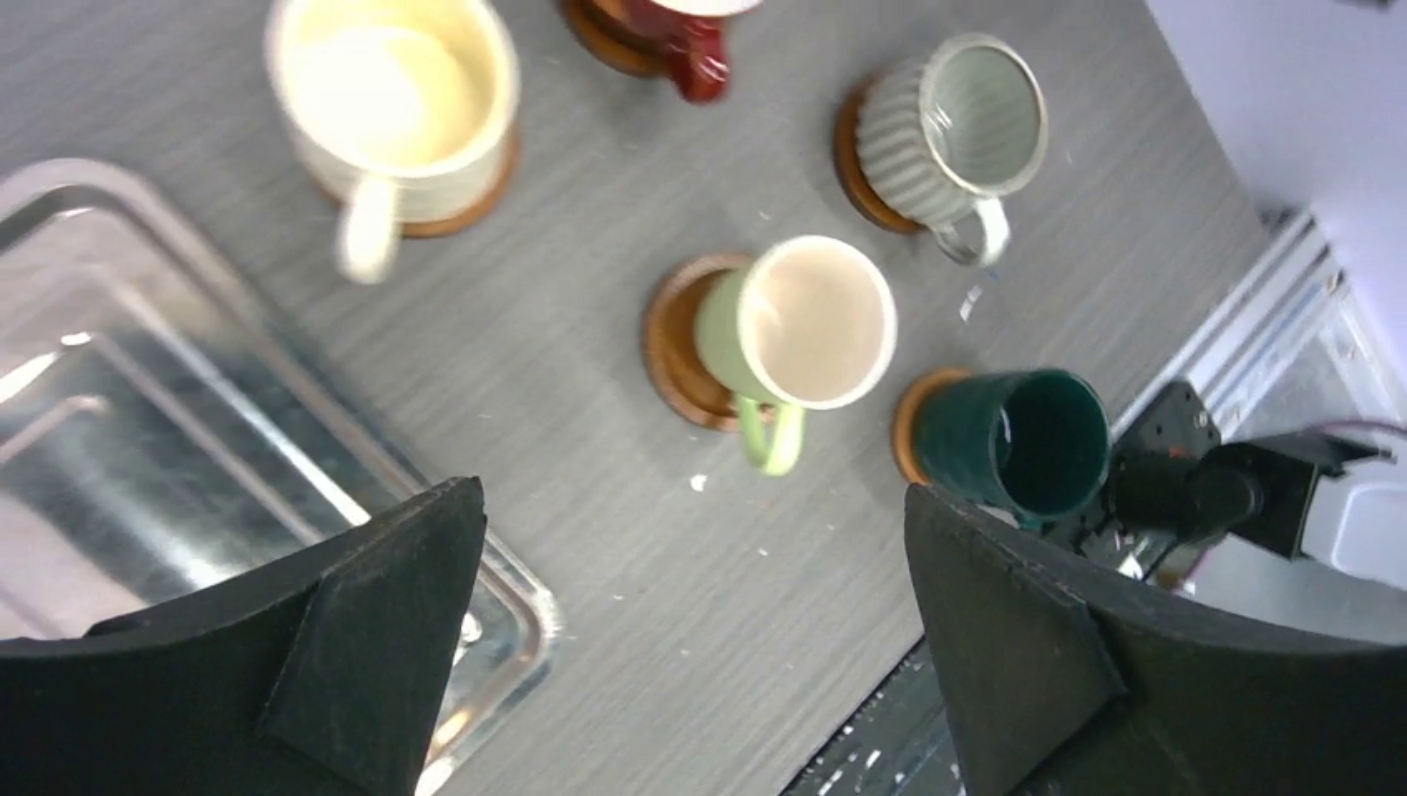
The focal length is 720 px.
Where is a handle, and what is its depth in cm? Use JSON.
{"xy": [369, 236], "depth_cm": 30.5}
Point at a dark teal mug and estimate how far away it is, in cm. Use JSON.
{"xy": [1037, 422], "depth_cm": 47.0}
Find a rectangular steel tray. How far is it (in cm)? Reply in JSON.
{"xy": [193, 455], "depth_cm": 35.3}
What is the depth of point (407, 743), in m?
0.11
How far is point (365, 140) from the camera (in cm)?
31.8
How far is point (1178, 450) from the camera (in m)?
0.57
